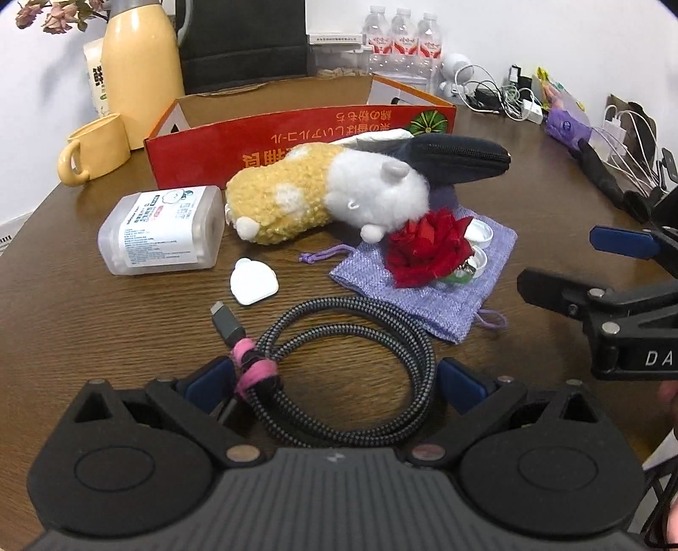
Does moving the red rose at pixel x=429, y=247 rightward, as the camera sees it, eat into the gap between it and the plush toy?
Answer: No.
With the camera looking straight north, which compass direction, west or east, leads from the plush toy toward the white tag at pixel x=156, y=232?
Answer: West.
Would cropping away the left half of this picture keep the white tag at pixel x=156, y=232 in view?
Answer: No.
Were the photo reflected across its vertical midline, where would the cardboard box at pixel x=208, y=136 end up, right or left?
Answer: Right.
